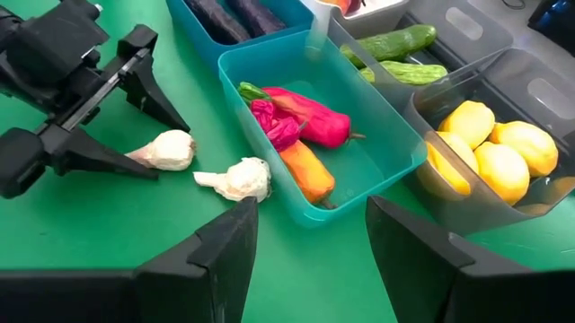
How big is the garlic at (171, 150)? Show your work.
Real span ≈ 5.7 cm
Endpoints: (134, 150), (194, 150)
Span in the image = 194 - 134 = 60 px
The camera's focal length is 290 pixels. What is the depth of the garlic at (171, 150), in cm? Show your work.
Distance from the camera = focal length · real span / span in the image = 290 · 5.7 / 60 = 27.6 cm
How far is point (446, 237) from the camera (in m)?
0.071
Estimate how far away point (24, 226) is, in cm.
24.0
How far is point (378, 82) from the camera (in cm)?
28.9
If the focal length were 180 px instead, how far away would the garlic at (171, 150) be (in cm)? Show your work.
Distance from the camera = focal length · real span / span in the image = 180 · 5.7 / 60 = 17.1 cm
